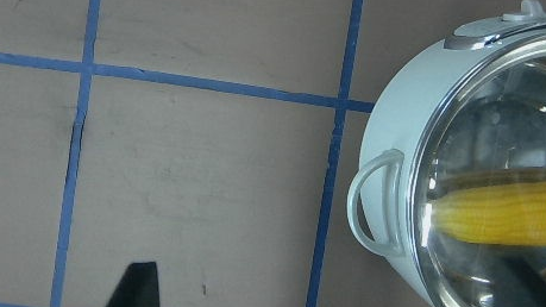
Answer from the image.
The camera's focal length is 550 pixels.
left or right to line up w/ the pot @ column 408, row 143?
right
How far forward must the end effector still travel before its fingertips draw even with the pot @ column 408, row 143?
21.3 centimetres
